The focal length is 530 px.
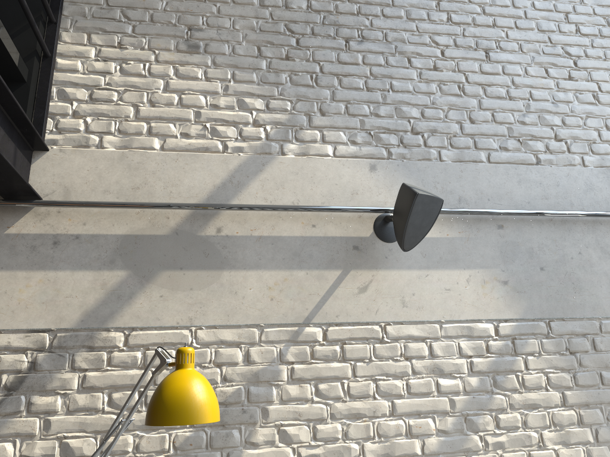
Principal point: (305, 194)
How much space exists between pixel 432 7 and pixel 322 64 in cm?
78

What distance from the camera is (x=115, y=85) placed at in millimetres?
2468

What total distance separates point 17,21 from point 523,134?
253 centimetres

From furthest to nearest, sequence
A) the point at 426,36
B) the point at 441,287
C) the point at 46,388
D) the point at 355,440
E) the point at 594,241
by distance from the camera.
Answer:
the point at 426,36
the point at 594,241
the point at 441,287
the point at 355,440
the point at 46,388

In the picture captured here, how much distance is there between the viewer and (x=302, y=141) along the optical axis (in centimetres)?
255

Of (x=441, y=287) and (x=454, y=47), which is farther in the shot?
(x=454, y=47)

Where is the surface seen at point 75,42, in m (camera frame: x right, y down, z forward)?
(-1.09, -0.72, 2.50)

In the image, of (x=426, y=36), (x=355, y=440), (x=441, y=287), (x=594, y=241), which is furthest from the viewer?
(x=426, y=36)

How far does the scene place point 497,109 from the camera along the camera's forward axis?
2.82 metres

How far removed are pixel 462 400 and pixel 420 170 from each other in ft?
3.50

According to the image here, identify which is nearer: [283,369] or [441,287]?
[283,369]

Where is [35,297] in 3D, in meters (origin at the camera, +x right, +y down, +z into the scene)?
(-1.08, 0.41, 2.10)

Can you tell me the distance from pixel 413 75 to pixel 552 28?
3.21 ft

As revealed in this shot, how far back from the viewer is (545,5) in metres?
3.14

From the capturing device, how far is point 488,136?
2760 millimetres

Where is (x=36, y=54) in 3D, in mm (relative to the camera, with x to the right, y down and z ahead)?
(-1191, -620, 2334)

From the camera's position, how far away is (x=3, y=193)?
83.5 inches

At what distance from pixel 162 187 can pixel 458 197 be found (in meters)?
1.42

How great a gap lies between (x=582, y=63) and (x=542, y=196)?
922 mm

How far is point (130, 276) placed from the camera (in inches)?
86.4

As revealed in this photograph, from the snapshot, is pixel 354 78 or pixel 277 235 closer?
pixel 277 235

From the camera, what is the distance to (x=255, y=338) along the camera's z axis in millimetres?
2204

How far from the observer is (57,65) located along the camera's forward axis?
2446 mm
